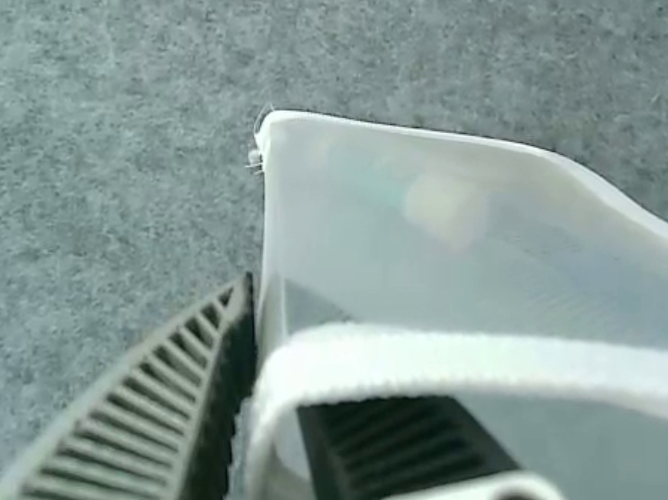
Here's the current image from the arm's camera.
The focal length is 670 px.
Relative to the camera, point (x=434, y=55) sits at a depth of 27.8cm.
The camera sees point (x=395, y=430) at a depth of 9.1cm.
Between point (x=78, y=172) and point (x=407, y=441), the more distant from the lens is point (x=78, y=172).
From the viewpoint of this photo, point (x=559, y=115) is 27.8cm away.
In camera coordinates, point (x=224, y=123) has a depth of 27.0cm.
